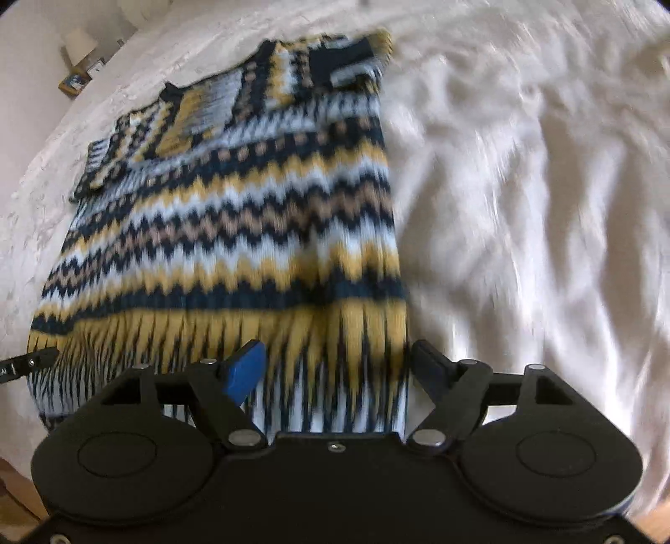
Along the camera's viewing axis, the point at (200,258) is 19.8 centimeters out.
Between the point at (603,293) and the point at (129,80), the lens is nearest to the point at (603,293).
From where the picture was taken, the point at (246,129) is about 24.1 centimeters away.
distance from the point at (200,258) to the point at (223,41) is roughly 48.0 centimeters
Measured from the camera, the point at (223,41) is 41.5 centimeters away.
